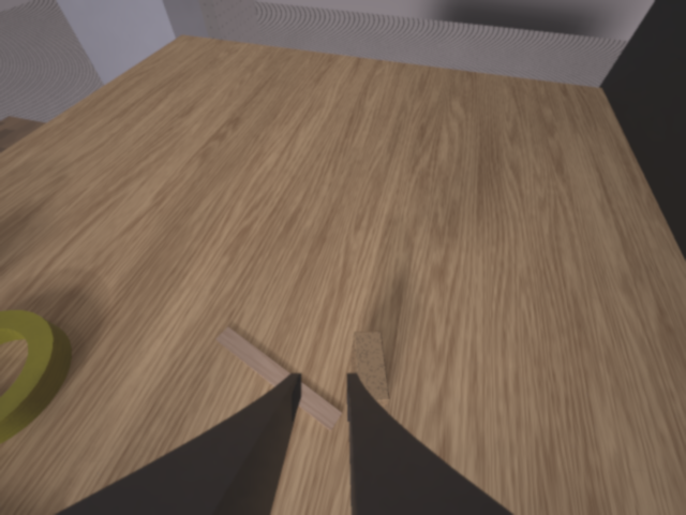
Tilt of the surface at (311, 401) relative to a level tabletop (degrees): 0
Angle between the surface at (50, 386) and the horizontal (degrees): 90
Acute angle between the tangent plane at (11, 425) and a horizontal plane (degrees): 90
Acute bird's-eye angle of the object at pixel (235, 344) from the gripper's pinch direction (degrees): 35
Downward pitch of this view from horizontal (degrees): 53
